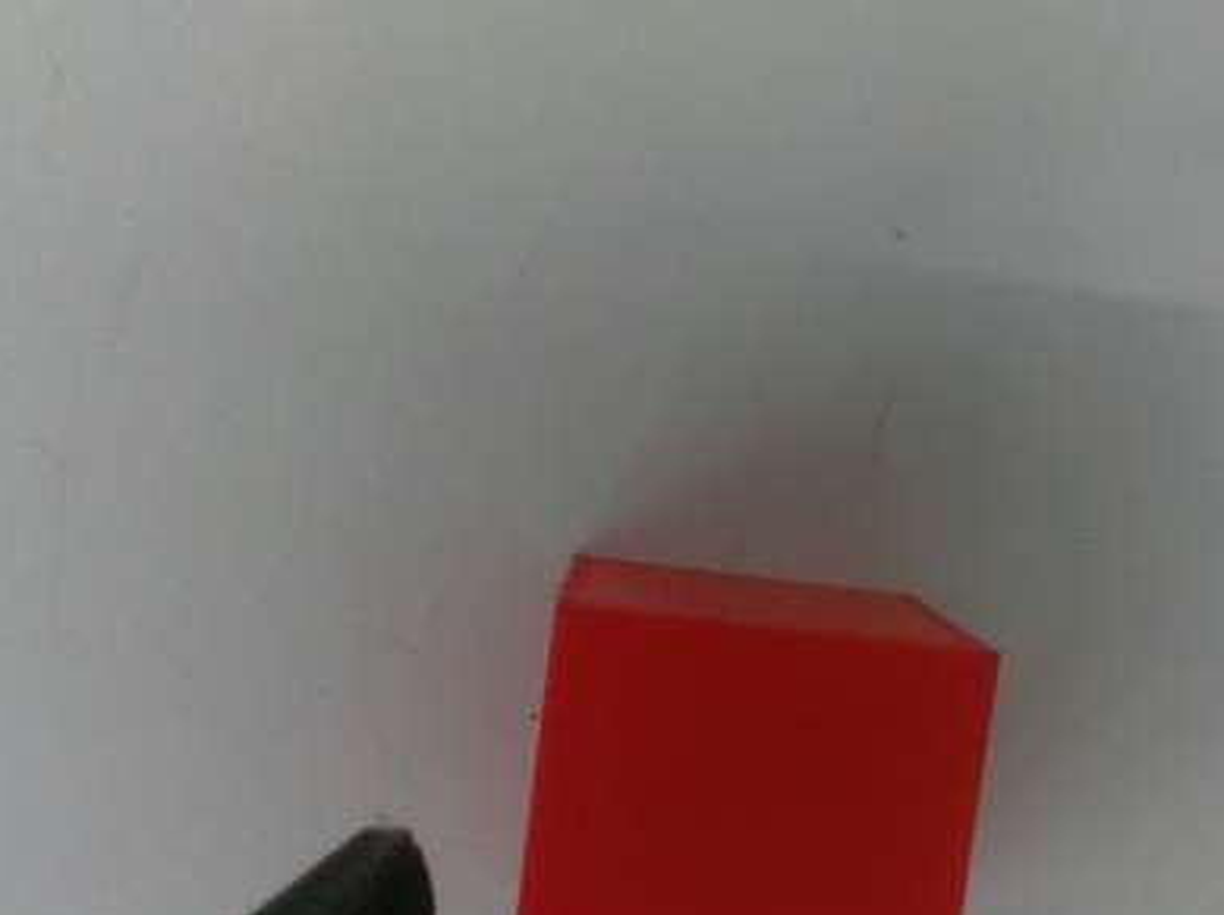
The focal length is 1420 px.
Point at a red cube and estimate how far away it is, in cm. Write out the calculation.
Position in the image: (747, 809)
Endpoints: (528, 803), (969, 858)
Apparent size = sqrt((969 - 528)^2 + (858 - 803)^2) = 444 px
Real size ≈ 4.7 cm
Depth = focal length * real size / apparent size = 1420 * 4.7 / 444 = 15.0 cm
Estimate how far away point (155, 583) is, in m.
0.190
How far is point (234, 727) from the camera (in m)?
0.193
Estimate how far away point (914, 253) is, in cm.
19.8
